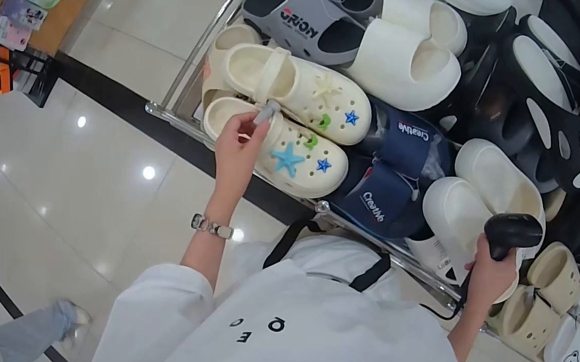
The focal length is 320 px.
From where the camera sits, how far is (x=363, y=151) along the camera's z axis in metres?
0.516

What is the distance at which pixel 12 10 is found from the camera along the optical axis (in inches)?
34.08

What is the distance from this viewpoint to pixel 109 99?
4.689ft

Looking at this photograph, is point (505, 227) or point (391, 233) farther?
point (391, 233)

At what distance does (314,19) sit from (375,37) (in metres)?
0.103

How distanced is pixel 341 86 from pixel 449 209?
245mm

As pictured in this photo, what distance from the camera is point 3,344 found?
2.672 ft

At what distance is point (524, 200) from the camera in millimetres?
436

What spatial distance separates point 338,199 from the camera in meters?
0.530

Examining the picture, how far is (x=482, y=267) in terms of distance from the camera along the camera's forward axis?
36.8 centimetres

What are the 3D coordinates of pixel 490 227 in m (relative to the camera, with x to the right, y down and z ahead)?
(0.283, 0.059, 0.373)

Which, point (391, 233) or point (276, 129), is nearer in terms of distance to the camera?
point (276, 129)

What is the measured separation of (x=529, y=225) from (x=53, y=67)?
7.198 feet

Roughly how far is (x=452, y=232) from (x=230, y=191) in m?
0.336

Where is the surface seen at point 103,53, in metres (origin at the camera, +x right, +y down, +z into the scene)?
(-1.022, -0.750, 1.447)

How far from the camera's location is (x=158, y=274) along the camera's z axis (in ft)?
1.128

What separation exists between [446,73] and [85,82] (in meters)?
1.786

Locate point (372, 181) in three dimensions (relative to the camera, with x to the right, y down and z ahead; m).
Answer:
(0.127, -0.001, 0.472)

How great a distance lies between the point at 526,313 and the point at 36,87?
7.852 ft

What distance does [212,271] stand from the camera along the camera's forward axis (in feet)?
1.268
